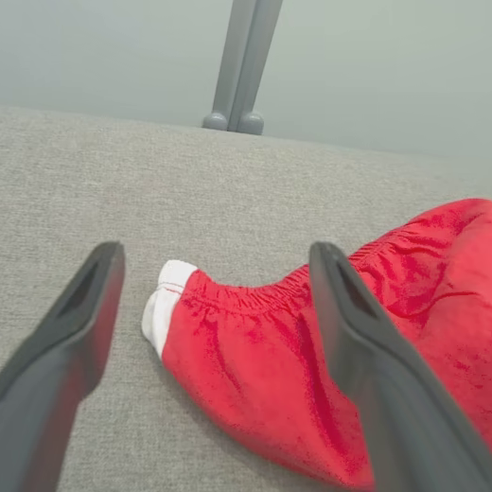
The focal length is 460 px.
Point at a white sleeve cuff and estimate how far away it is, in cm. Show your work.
Pixel: (176, 271)
Endpoints: (149, 339), (182, 261)
Apparent size = √((182 - 149)² + (339 - 261)²) = 85 px
Physical size ≈ 4.1 cm
Distance = focal length × physical size / apparent size = 460 × 4.1 / 85 = 22.2 cm
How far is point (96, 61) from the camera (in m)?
0.671
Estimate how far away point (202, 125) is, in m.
0.751
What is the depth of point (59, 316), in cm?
8.3
